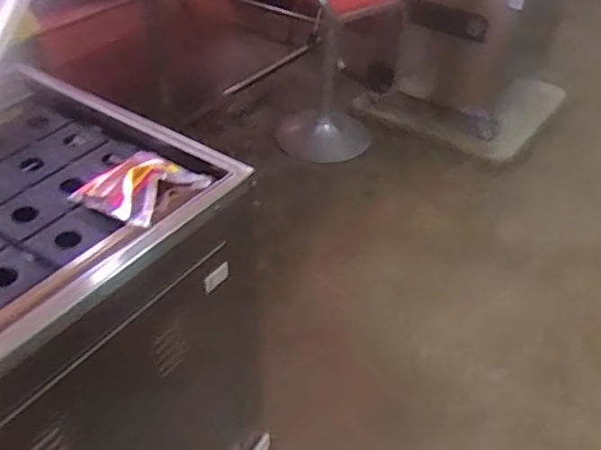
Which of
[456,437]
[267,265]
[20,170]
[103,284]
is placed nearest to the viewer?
[103,284]

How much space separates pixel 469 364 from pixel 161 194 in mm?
1196

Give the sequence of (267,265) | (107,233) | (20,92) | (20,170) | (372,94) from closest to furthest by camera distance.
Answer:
(107,233) < (20,170) < (20,92) < (267,265) < (372,94)

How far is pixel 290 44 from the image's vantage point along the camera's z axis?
263.0 cm

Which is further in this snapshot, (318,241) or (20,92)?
(318,241)

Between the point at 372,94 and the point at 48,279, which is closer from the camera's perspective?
the point at 48,279

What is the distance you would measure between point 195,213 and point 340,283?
115.6 cm

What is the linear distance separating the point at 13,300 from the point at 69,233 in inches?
5.13

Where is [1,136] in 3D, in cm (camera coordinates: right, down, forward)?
(-49.0, -14.5, 100.0)

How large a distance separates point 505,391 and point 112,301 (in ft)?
4.129

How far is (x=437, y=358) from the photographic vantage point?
5.728ft

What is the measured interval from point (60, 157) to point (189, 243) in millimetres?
323

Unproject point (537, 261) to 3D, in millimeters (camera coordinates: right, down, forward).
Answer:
(812, 125, 2093)

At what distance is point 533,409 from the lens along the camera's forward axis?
5.339ft

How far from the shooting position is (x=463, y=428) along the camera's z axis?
1.611 m

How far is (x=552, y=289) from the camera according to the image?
6.458ft

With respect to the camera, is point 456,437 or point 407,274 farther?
point 407,274

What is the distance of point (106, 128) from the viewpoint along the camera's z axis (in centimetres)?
101.1

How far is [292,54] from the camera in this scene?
2610 millimetres

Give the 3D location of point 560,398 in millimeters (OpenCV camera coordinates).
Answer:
(698, 464, 1636)

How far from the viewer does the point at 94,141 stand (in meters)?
1.003

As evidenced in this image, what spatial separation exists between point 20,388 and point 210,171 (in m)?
0.388

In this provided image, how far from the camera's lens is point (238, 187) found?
873 millimetres
